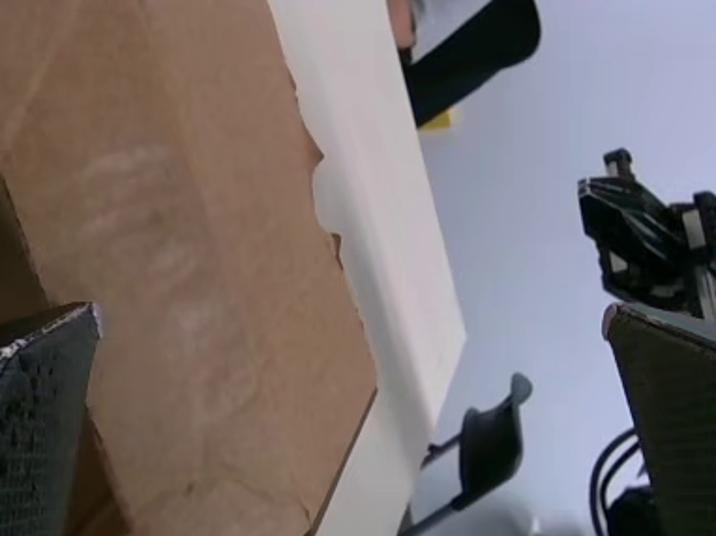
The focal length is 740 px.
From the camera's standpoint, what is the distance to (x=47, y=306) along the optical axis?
0.098 m

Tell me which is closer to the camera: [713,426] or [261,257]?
[713,426]

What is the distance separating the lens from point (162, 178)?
0.117 m

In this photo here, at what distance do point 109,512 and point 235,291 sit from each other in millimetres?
43

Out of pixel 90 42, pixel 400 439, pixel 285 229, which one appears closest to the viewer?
pixel 90 42

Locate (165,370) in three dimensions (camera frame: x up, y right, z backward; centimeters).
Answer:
(-1.6, -3.0, -11.4)

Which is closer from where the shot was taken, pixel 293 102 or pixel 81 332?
pixel 81 332

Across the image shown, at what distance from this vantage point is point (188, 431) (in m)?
0.117

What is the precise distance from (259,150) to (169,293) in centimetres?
5.3

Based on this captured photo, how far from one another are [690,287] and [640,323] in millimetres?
287

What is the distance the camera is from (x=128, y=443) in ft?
0.354

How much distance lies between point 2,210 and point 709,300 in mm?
337

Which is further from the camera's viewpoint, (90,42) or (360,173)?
(360,173)

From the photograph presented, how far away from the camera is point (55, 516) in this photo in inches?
3.15

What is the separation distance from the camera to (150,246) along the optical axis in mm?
113

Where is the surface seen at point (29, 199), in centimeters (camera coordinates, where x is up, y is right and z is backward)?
(0.9, -4.4, -9.5)

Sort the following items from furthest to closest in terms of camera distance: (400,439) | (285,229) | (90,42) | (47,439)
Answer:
(400,439) → (285,229) → (90,42) → (47,439)

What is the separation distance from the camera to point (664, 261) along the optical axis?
1.178 feet

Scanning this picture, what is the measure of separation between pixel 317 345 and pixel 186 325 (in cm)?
5.2

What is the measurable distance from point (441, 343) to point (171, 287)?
1.672 ft

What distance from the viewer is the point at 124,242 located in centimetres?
10.9

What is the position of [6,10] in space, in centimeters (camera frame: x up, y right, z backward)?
(3.5, -4.8, -9.6)

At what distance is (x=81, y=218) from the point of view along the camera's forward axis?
0.102m
